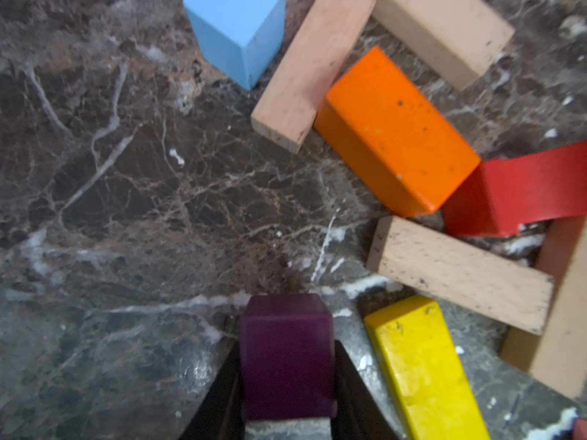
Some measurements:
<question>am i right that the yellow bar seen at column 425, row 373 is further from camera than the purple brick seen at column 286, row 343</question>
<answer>yes</answer>
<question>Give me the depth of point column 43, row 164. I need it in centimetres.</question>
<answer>11.0 centimetres</answer>
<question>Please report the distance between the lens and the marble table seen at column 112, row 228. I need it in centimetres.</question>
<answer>11.1 centimetres</answer>
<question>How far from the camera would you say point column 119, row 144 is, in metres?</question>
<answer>0.113 metres</answer>
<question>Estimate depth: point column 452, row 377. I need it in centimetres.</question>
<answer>10.4 centimetres</answer>
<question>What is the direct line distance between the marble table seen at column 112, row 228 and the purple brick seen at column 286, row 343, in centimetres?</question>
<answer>9.3 centimetres</answer>
